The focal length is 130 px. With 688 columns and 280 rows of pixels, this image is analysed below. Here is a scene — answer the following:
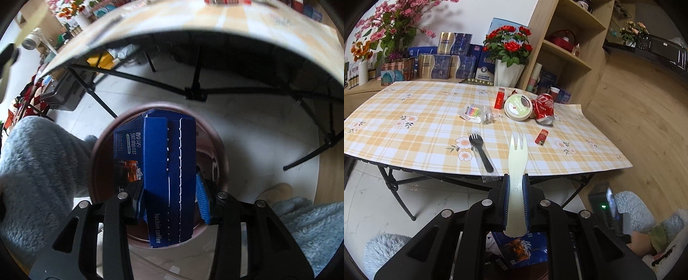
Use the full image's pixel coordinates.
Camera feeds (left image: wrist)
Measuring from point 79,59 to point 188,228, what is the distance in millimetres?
257

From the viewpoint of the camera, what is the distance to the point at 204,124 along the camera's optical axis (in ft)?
0.689

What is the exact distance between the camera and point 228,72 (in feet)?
2.189

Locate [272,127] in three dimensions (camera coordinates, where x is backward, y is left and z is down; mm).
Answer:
(-492, -471, -51)

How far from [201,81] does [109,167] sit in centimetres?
64.6

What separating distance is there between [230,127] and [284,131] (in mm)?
292

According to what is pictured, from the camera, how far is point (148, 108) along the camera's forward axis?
0.832 ft

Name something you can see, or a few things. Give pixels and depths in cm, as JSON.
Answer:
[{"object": "blue box", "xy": [169, 172], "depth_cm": 9.3}, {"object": "bin", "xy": [221, 151], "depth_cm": 18.5}]

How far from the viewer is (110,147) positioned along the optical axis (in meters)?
0.269

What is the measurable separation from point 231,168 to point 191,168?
0.461 meters

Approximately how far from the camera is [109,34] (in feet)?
0.376

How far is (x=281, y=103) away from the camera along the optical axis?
51.7cm

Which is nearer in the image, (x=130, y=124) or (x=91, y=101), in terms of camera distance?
(x=130, y=124)

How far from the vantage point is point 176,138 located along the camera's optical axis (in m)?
0.095

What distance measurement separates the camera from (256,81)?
1.990 ft

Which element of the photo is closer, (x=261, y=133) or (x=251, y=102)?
(x=261, y=133)

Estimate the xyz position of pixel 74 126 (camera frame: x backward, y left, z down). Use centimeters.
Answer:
(-82.7, 76.3, -8.8)
